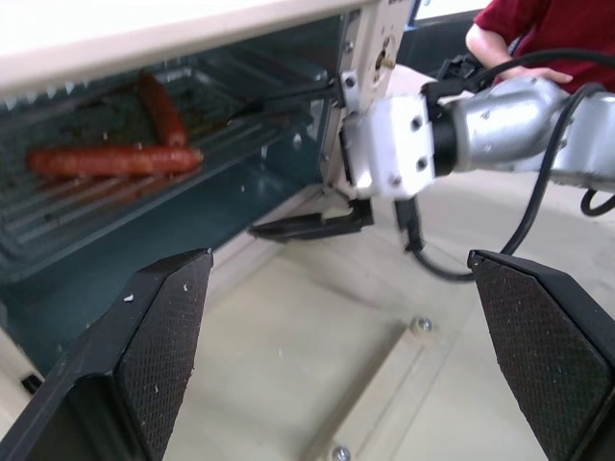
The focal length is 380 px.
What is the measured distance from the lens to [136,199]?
24.1 centimetres

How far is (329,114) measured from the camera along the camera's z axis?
290 mm

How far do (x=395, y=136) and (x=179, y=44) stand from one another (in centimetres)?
11.0

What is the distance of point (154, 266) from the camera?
3.29 inches

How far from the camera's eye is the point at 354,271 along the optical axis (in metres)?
0.305

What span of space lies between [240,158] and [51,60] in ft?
0.570

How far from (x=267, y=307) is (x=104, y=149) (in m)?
0.151

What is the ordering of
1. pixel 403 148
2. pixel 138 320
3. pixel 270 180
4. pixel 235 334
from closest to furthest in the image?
pixel 138 320
pixel 403 148
pixel 235 334
pixel 270 180

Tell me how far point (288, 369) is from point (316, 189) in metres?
0.151

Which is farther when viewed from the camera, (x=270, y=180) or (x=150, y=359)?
(x=270, y=180)

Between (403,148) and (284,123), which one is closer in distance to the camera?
(403,148)

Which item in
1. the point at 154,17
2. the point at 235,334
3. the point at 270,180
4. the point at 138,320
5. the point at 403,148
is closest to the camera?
the point at 138,320

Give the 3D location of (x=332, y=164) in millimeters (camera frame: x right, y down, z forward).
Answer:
(21, -56, 319)

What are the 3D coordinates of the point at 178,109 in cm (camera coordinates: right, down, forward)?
(-10.7, -10.0, 31.0)

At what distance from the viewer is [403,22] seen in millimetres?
275

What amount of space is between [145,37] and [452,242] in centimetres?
29.7

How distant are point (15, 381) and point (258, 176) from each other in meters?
0.231

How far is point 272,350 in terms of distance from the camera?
247 millimetres

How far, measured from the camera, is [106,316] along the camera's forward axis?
6.6cm

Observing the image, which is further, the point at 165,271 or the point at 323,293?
the point at 323,293

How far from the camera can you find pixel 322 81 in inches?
10.65

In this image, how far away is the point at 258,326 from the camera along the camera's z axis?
10.17 inches

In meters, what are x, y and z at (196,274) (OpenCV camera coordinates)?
(-0.027, 0.010, 0.093)
